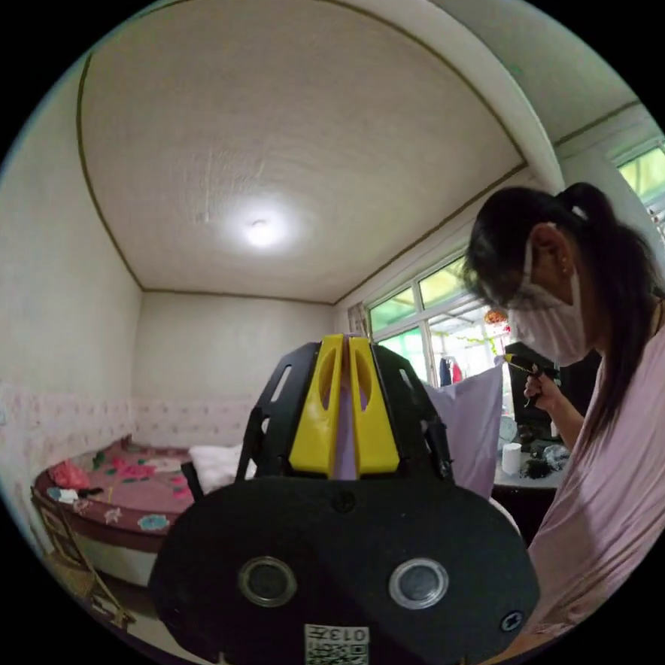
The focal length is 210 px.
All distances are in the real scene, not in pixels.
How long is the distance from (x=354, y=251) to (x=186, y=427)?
11.471 ft

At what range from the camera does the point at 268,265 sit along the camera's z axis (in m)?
2.677

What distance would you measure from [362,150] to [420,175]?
579 millimetres

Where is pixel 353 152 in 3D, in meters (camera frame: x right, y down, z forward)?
(0.139, -1.370, 1.264)

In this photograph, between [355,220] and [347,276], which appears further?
[347,276]

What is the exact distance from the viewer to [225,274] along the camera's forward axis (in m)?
2.753

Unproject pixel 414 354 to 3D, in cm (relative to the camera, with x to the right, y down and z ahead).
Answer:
(110.6, 29.5, 269.8)

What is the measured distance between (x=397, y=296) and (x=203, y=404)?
11.026 feet

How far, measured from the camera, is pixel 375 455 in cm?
6.1

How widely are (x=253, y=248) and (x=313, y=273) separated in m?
0.964

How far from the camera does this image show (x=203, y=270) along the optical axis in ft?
8.437

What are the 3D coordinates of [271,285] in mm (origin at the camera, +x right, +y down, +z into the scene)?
(-960, -742, 3236)

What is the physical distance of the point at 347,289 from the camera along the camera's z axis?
362.9 cm

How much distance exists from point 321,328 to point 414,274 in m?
1.990

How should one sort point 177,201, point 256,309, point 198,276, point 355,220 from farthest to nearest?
point 256,309 > point 198,276 > point 355,220 > point 177,201

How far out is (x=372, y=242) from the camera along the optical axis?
2413 mm

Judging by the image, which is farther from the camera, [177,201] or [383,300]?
[383,300]

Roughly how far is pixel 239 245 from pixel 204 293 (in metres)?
1.491

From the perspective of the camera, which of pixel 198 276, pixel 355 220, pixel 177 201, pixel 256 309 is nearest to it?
pixel 177 201

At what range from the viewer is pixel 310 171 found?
141.7cm

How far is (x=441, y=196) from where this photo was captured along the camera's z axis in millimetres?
1684

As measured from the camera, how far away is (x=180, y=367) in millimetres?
2784

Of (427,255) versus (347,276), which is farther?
(347,276)
